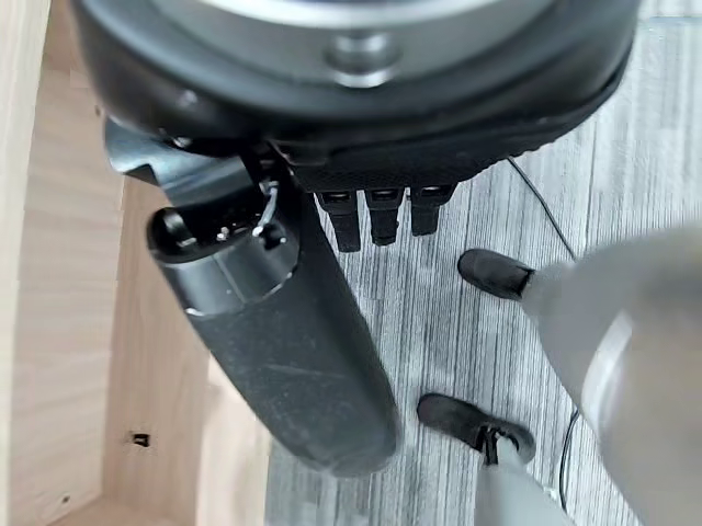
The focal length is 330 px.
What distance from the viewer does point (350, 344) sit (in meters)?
0.079

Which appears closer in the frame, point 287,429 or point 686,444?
point 287,429

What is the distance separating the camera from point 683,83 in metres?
0.527

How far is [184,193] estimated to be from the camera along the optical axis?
0.064m

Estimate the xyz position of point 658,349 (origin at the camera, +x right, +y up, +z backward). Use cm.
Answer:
(16.3, -4.0, -17.3)

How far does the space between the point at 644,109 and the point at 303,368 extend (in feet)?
2.432

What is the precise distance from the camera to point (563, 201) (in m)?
0.557

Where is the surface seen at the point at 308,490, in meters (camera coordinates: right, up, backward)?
(-0.073, -0.412, -0.634)

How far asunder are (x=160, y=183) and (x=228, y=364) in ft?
0.126

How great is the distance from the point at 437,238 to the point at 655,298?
0.422 m

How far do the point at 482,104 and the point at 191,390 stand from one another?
665 millimetres

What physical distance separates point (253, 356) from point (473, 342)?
0.574m

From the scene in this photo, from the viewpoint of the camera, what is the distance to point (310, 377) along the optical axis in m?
0.074

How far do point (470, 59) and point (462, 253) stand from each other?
572 mm

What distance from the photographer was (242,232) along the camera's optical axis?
6.0cm

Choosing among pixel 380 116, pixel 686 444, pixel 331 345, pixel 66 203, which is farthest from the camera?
pixel 66 203

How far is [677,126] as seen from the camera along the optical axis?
20.80 inches

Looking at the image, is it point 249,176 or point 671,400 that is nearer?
point 249,176

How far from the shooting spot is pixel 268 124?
5.4cm

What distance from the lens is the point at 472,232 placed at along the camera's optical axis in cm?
58.6

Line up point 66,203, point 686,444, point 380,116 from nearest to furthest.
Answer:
1. point 380,116
2. point 686,444
3. point 66,203

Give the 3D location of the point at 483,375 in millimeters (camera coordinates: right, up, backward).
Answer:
(235, -177, -576)

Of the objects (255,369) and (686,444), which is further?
(686,444)
